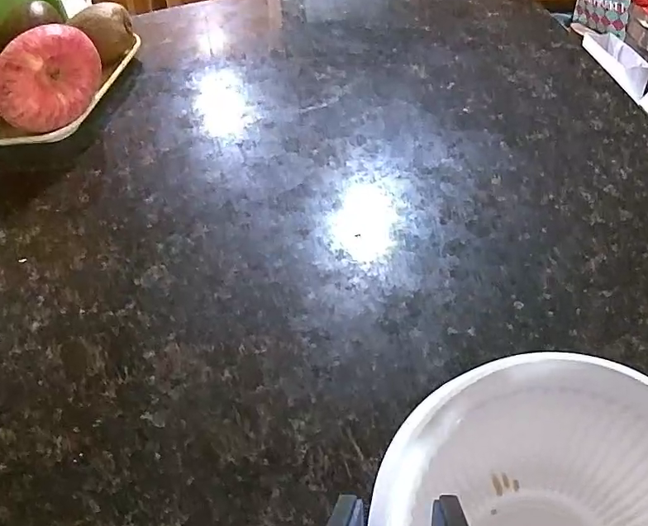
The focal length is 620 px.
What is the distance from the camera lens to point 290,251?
345mm

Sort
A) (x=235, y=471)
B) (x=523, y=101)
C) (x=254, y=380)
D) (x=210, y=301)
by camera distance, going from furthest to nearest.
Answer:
(x=523, y=101) → (x=210, y=301) → (x=254, y=380) → (x=235, y=471)

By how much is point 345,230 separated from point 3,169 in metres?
0.27

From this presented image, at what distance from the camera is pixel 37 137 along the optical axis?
0.42m

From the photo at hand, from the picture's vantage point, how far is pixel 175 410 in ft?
0.93

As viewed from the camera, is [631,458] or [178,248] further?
[178,248]

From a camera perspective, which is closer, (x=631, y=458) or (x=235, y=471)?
(x=631, y=458)

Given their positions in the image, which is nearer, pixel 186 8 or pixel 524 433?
pixel 524 433

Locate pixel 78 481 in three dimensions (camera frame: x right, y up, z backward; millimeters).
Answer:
(-118, -97, -260)

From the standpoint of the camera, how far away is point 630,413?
0.19 m

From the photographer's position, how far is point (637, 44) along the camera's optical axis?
6.559ft

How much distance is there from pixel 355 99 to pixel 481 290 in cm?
19.4

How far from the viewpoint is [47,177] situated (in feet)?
1.34

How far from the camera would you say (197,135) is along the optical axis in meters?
0.42

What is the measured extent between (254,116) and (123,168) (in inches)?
3.91

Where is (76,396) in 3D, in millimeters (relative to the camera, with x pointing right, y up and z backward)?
(-127, -63, -290)

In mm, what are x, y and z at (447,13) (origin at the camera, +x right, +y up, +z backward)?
(108, 240, -544)

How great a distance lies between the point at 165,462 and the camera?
0.867ft

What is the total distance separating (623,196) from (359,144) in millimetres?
178

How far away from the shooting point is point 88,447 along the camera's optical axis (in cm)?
27.1

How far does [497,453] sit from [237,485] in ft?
0.38

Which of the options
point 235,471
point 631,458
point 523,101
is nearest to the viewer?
point 631,458

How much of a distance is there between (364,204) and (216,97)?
0.546 feet
